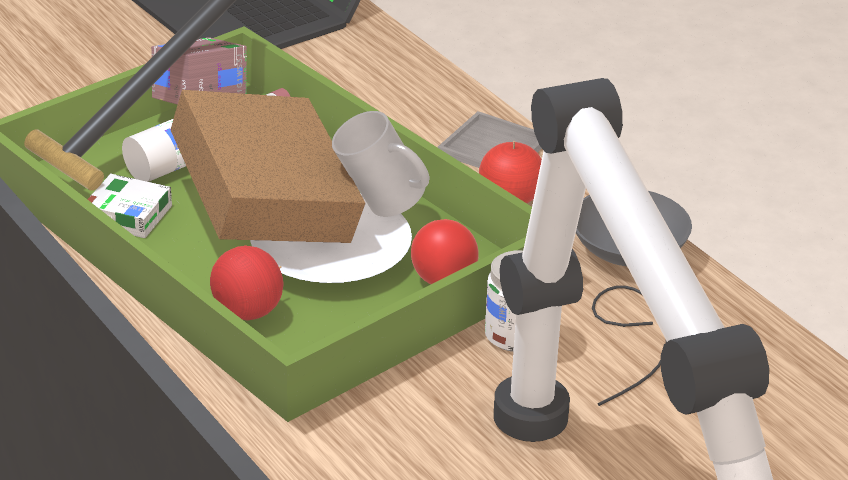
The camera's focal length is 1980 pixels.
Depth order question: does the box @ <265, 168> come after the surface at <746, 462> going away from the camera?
Yes.
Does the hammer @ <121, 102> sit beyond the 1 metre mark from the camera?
Yes.
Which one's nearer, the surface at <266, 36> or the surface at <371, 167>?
The surface at <371, 167>.
